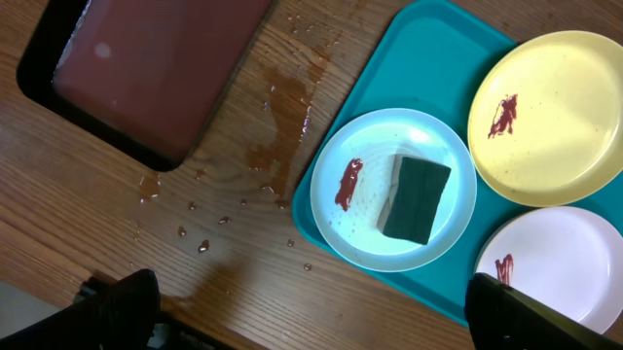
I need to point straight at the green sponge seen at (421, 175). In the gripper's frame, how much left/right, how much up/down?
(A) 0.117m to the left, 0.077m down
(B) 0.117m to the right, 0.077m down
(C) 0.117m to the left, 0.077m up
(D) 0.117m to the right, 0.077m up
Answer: B
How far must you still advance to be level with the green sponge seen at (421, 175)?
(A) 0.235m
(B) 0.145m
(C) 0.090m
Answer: A
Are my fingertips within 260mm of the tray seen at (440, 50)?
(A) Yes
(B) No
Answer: B
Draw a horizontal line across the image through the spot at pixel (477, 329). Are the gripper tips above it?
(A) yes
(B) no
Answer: A
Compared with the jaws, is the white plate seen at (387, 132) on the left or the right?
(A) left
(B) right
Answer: B
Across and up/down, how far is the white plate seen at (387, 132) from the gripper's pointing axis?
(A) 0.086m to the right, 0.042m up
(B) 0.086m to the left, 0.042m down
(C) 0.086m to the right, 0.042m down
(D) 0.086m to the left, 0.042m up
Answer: C
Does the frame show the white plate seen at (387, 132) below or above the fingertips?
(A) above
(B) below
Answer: A
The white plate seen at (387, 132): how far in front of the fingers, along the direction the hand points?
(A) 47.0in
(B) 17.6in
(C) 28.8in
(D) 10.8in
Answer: D
